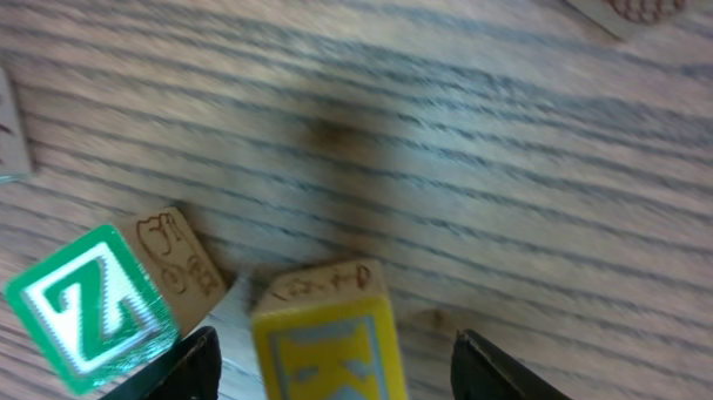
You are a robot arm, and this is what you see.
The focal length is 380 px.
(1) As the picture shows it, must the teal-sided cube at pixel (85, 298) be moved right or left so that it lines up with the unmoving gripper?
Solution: right
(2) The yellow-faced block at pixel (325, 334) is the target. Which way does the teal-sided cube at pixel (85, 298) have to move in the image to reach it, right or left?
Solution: right
